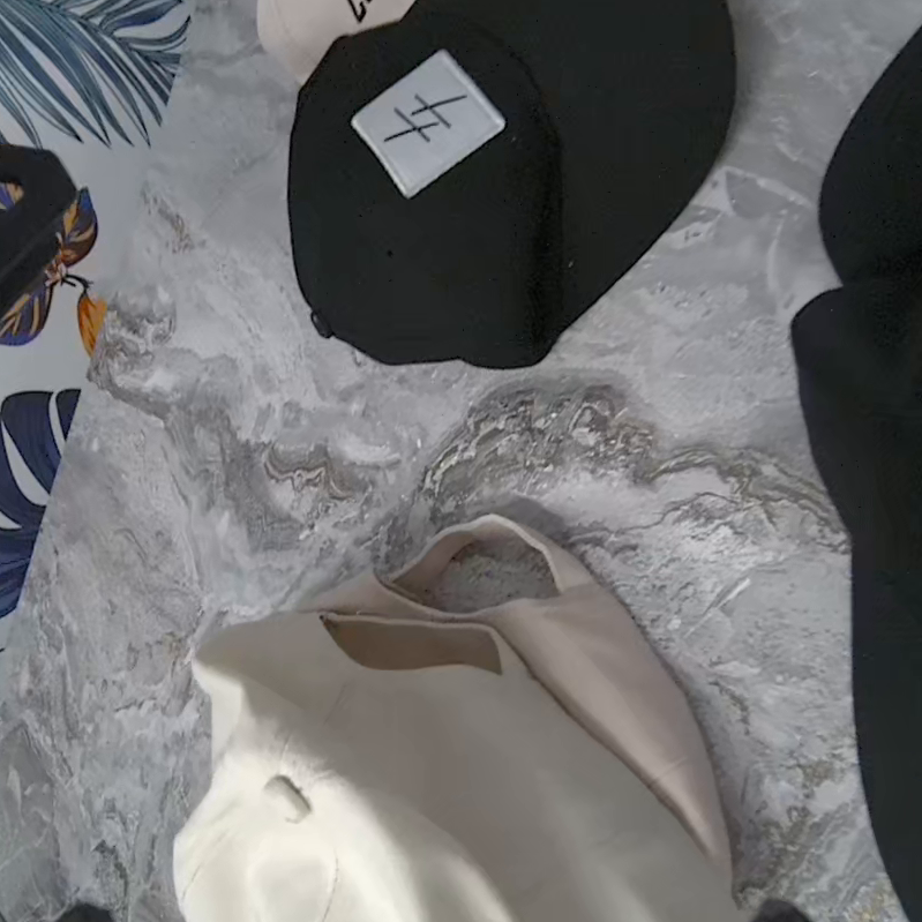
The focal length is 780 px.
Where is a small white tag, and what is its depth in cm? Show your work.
Location: (433, 115)
Endpoints: (379, 158), (476, 86)
Size in pixels = sqrt((476 - 379)^2 + (158 - 86)^2) = 121 px
True size: about 4.9 cm
Depth = focal length * true size / size in pixels = 780 * 4.9 / 121 = 31.6 cm
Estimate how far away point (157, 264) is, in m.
0.559
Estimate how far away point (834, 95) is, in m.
0.289
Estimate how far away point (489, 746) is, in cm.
24.6
